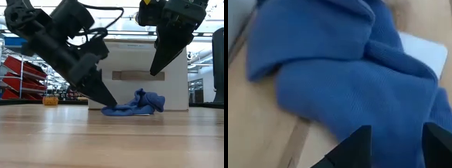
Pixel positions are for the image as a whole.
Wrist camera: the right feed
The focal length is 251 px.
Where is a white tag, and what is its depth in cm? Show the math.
Pixel: (425, 52)
Edges: (405, 33), (443, 64)
Span in the image = sqrt((443 - 405)**2 + (64 - 33)**2) = 49 px
Real span ~ 3.3 cm
Depth = focal length * real span / span in the image = 251 * 3.3 / 49 = 16.9 cm
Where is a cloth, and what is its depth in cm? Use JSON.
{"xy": [352, 67], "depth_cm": 12.7}
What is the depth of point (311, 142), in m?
0.131
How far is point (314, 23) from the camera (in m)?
0.127
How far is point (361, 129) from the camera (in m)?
0.099
